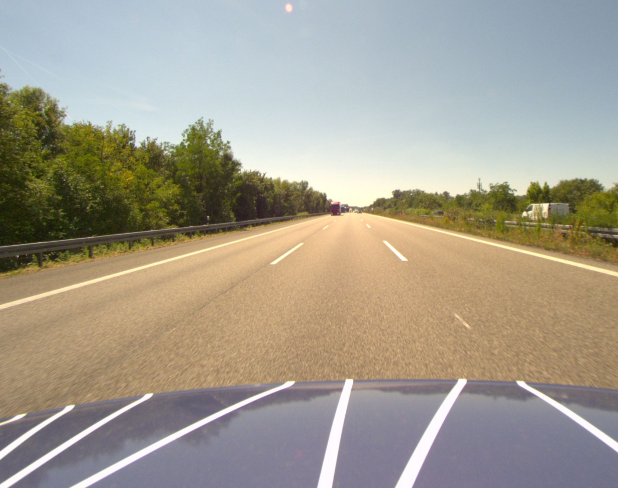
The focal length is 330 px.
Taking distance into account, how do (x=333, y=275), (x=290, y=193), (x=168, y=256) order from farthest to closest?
1. (x=290, y=193)
2. (x=168, y=256)
3. (x=333, y=275)

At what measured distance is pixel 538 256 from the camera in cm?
958

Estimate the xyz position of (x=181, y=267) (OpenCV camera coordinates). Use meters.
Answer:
(-3.82, 0.69, 11.01)

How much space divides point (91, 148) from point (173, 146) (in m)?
12.9

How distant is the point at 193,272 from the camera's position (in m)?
10.1

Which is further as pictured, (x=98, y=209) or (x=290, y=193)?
(x=290, y=193)

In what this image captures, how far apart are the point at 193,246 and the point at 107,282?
8798 millimetres

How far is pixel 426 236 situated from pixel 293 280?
11467mm

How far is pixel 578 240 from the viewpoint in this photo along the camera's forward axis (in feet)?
31.8

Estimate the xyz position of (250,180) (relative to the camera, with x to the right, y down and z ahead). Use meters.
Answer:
(-7.29, -8.24, 43.81)

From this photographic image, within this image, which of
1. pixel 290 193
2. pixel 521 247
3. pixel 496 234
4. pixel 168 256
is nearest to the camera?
pixel 521 247

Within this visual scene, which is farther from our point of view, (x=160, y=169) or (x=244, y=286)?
(x=160, y=169)

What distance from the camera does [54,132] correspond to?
21506 millimetres

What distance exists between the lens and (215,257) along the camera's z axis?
1312cm

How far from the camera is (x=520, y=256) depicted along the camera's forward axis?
9.67 meters

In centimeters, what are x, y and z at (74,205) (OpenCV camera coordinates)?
(-1150, -201, 1819)

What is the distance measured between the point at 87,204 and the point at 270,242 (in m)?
9.02

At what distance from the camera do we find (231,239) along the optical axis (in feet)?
69.9

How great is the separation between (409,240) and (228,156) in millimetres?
20742

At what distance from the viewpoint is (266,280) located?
326 inches

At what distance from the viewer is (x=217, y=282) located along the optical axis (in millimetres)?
8540

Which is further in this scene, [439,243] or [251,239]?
[251,239]

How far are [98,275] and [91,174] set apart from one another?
12.5 metres
